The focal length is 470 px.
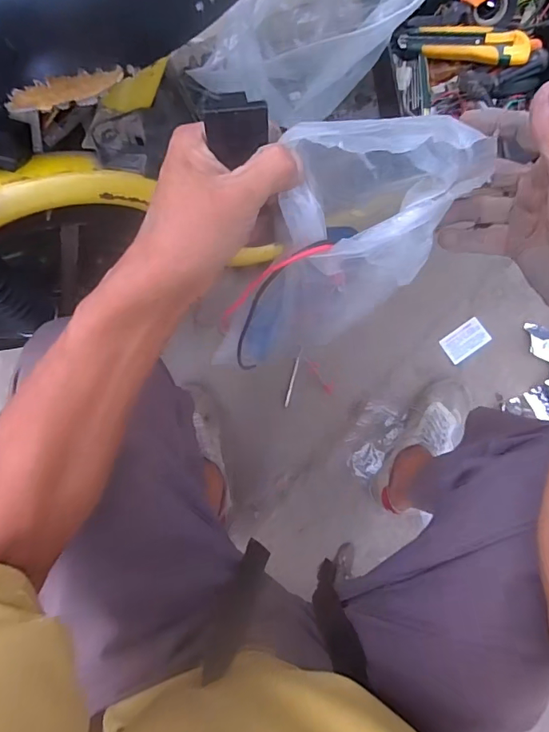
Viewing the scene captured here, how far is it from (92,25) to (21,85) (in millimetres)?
51

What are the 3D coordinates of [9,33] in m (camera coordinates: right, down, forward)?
(-0.136, -0.172, 0.237)

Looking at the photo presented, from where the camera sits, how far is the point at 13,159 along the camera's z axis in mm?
353

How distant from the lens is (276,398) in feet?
2.885

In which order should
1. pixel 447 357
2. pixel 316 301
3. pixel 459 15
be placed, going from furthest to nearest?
pixel 447 357 → pixel 459 15 → pixel 316 301

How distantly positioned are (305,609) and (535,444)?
12.27 inches

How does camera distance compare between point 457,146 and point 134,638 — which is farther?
point 134,638

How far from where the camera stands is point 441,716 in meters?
0.411

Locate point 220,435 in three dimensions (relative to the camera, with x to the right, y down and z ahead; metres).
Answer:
(-0.095, 0.122, 0.872)

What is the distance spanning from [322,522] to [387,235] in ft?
2.245

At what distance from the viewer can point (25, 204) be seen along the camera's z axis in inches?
15.14

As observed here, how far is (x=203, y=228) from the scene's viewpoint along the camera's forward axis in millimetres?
260

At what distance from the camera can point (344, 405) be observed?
865 mm

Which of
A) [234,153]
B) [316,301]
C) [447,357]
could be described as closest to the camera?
[234,153]

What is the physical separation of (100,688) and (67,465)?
0.811ft

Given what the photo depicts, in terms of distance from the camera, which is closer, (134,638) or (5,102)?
(5,102)

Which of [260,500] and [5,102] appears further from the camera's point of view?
[260,500]

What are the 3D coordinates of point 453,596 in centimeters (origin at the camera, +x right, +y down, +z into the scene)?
(15.6, 19.8, 41.6)

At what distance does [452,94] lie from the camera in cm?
52.4

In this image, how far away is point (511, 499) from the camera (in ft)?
1.289

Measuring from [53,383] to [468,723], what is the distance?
41.5 centimetres

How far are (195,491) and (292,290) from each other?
263 mm

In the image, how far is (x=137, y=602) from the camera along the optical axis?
1.516ft
